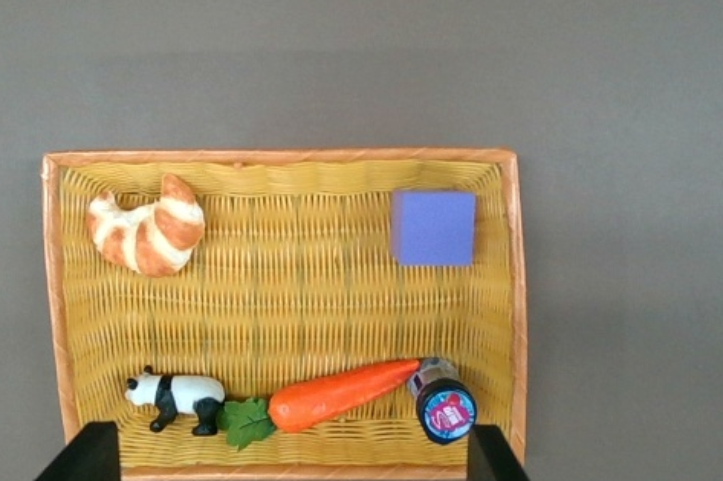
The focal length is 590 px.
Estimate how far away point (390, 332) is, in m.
0.551
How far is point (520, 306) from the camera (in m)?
0.489
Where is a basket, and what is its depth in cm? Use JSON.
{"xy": [292, 290], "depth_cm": 55.1}
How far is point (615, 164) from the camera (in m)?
0.550
